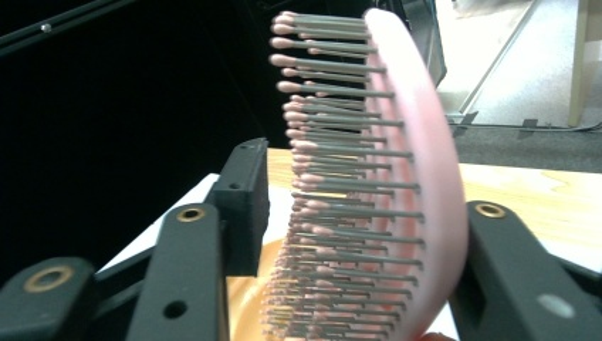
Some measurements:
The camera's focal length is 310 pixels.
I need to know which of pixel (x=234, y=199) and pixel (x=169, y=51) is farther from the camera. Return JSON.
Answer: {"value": "pixel (x=169, y=51)"}
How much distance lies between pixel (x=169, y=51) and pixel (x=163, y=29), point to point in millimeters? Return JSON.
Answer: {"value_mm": 71}
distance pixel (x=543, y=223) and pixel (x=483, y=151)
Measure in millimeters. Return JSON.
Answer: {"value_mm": 1250}
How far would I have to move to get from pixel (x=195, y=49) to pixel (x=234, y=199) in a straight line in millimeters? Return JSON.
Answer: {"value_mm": 1165}
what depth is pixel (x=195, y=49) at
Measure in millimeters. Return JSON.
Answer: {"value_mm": 1099}
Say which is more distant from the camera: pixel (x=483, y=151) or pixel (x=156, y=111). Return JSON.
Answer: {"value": "pixel (x=483, y=151)"}
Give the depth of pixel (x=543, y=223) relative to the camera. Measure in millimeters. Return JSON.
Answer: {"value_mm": 247}
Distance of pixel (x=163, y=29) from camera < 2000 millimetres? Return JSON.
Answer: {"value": true}
